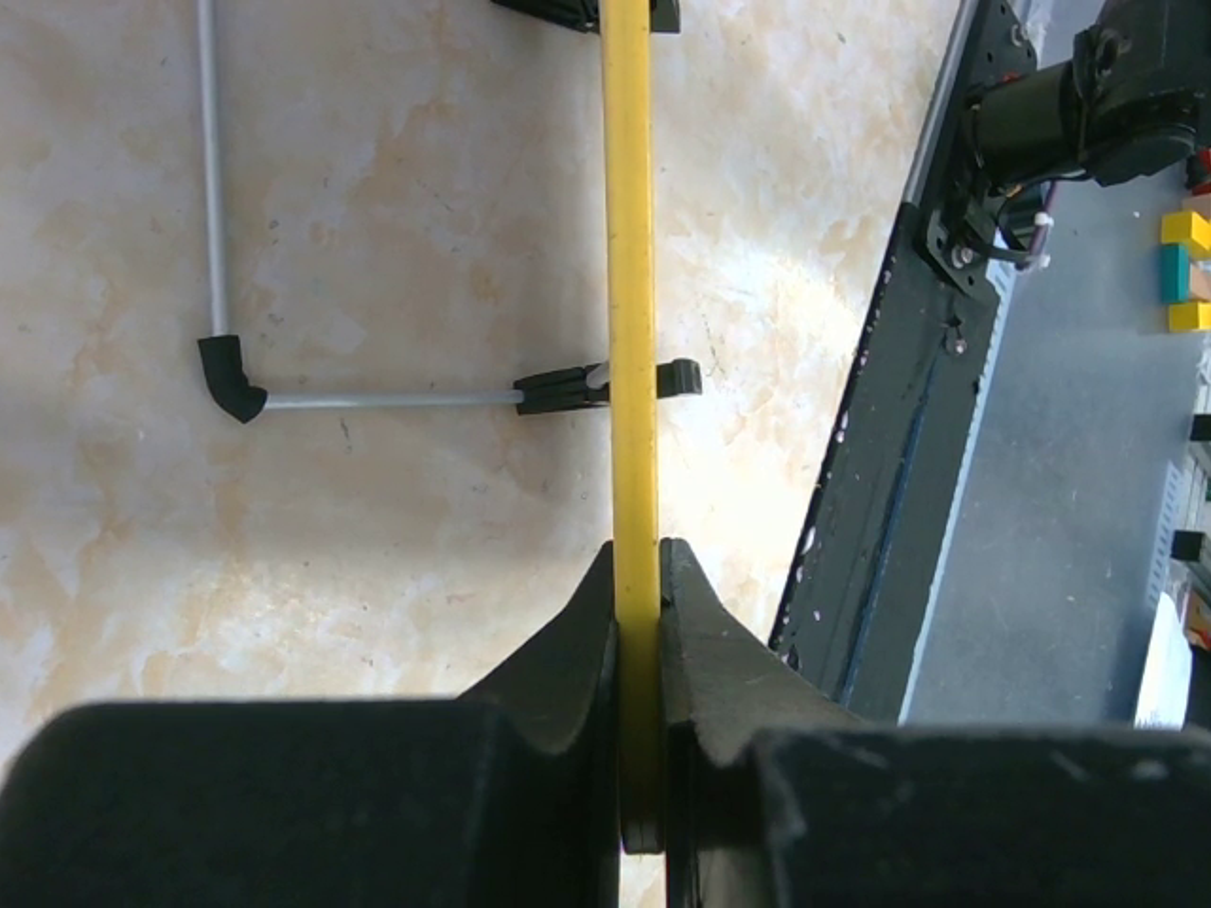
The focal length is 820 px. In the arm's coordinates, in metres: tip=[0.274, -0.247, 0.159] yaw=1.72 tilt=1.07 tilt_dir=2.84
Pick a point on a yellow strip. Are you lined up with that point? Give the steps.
Yellow strip: pixel (629, 171)
Going straight down, the gripper lands at: (360, 524)
Gap right in the picture ≈ -0.033 m (measured in the arm's xy plane; from this camera angle, the point appears right of the landing spot)
Gap up in the picture ≈ 0.052 m
Picture right, in the arm's axes = (cos(yaw), sin(yaw)) = (cos(1.72), sin(1.72)) = (-0.149, 0.989)
Picture up, in the arm's axes = (-sin(yaw), cos(yaw)) = (-0.989, -0.149)
Move = gap right × picture right + gap up × picture up = -0.033 × (-0.149, 0.989) + 0.052 × (-0.989, -0.149) = (-0.047, -0.040) m
New position = tip + move = (0.274, -0.247) + (-0.047, -0.040) = (0.227, -0.287) m
Distance to move = √((-0.047)² + (-0.040)²) = 0.062 m
Lined up (within 0.02 m)? 0.062 ≥ 0.02, so no
